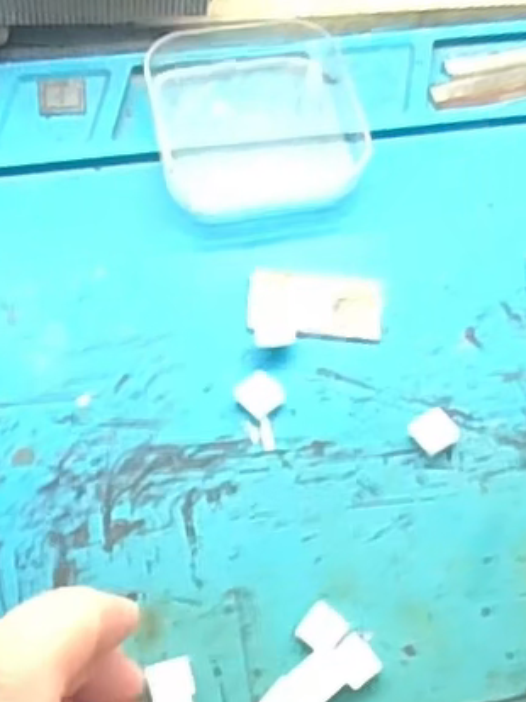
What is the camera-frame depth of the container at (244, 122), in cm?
31.2
